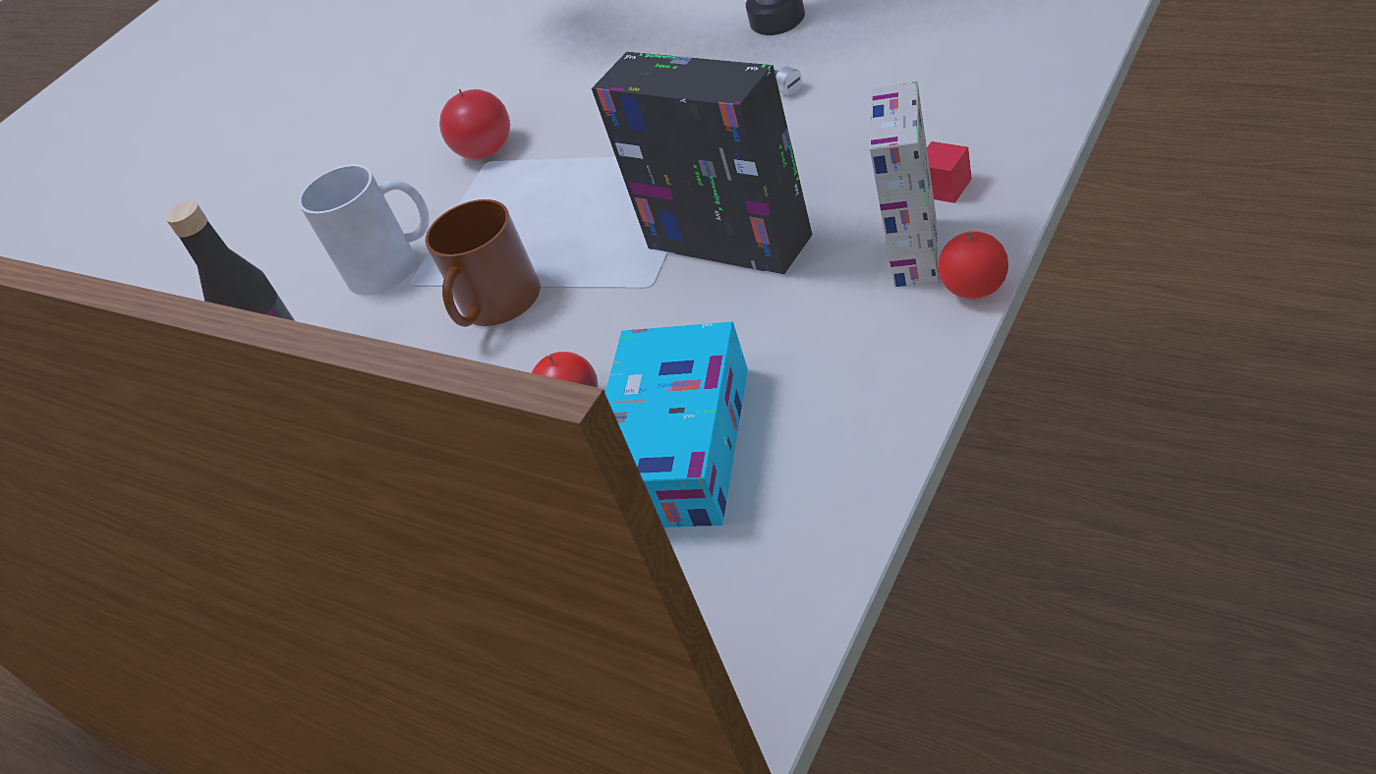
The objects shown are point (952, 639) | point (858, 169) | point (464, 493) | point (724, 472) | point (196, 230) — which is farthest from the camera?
point (952, 639)

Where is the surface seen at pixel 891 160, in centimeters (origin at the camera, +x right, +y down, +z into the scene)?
(17.0, -18.9, 100.2)

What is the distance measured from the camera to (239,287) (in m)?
1.10

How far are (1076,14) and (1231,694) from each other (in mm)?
985

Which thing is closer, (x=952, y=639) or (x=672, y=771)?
(x=672, y=771)

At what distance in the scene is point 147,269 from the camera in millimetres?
1461

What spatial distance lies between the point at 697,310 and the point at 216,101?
96.8 centimetres

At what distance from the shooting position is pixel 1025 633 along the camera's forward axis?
1850mm

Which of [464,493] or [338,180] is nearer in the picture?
[464,493]

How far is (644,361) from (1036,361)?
4.526 ft

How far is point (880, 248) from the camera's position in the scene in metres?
1.15

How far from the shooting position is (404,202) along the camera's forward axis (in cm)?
141.8

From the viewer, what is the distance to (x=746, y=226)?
112.8 centimetres

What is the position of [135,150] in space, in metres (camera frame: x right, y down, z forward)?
(-0.779, -0.333, 1.694)

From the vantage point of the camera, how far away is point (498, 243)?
45.56 inches

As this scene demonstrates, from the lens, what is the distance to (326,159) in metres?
1.54

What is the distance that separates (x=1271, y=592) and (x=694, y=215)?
1173mm

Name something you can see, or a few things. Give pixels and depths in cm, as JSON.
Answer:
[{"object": "box", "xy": [706, 158], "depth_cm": 108.8}]
